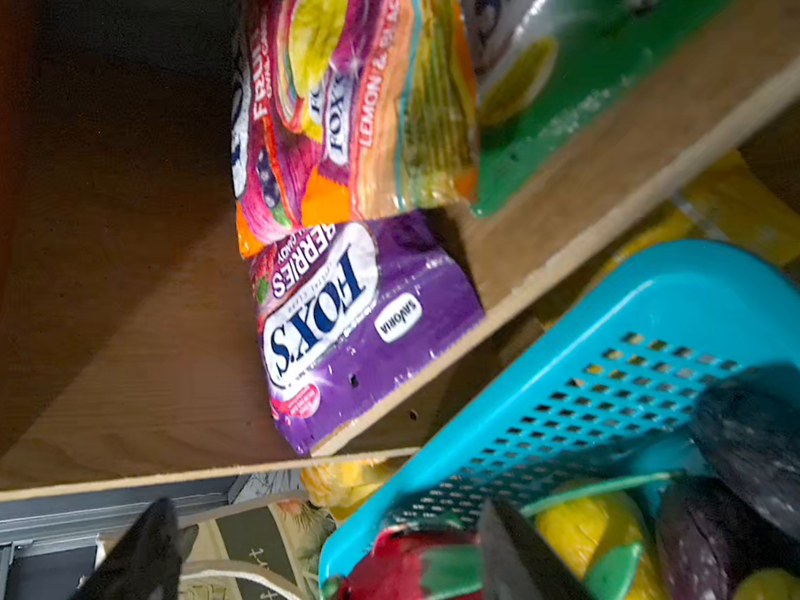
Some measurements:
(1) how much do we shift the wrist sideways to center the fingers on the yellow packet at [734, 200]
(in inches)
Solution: About 6.6 in to the right, I think.
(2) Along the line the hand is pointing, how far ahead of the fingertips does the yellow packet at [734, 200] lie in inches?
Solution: The yellow packet at [734, 200] is 4.9 in ahead.
